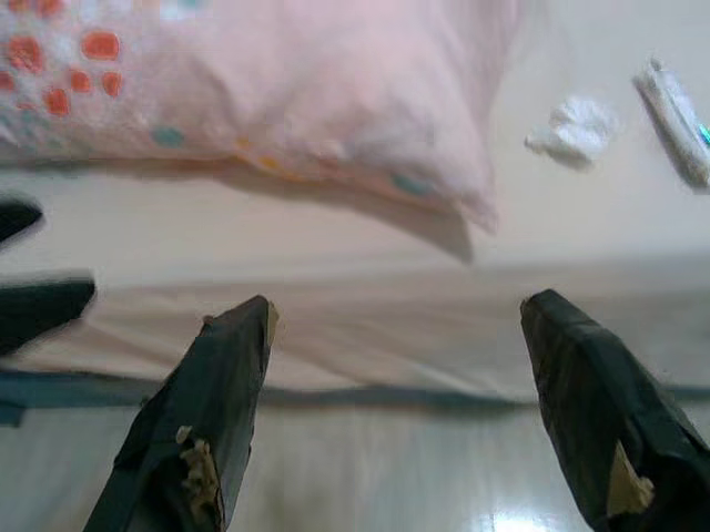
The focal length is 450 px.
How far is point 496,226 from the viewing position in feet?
1.319

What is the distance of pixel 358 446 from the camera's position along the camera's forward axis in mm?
697

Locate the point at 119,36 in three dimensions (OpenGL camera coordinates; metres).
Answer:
(-0.230, 0.218, -0.438)

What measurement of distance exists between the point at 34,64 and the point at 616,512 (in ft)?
1.969

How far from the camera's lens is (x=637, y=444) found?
6.2cm

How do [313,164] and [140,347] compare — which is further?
[140,347]

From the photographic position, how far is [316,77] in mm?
366

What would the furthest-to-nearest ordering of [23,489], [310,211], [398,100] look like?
[23,489] → [310,211] → [398,100]

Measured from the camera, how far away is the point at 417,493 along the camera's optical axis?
644 millimetres

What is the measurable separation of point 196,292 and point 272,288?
7.9 cm

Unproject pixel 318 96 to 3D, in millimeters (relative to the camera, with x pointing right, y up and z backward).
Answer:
(-30, 132, -365)

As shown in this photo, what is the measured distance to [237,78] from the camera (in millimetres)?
387

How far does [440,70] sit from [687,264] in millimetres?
268

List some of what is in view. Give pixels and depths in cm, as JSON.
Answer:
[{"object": "tissue", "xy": [575, 128], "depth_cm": 45.0}]

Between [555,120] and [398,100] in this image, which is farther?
[555,120]

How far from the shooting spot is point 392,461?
0.675m

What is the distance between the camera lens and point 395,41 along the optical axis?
0.371m

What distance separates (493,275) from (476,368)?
0.152 metres
